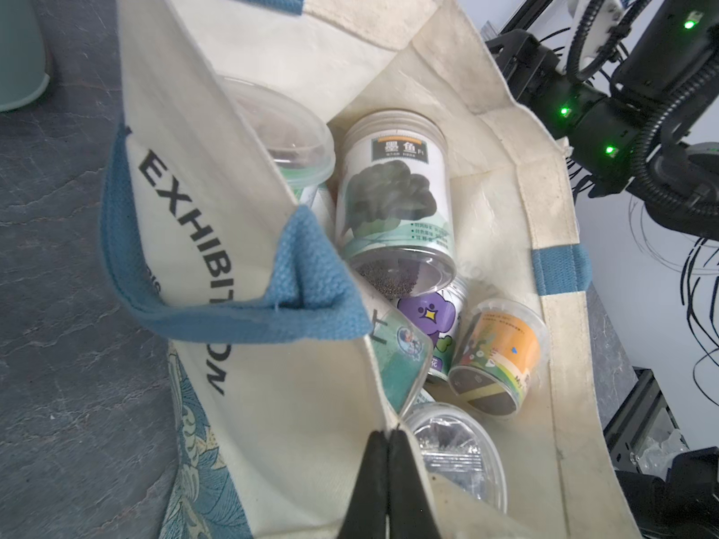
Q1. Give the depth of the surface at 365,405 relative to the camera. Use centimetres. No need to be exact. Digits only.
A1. 9

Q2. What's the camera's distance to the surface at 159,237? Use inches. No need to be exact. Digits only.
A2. 5

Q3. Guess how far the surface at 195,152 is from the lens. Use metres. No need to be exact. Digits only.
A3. 0.10

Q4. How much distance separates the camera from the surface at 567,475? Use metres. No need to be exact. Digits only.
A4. 0.19

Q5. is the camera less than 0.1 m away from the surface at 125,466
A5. no

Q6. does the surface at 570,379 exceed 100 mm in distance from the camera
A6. yes

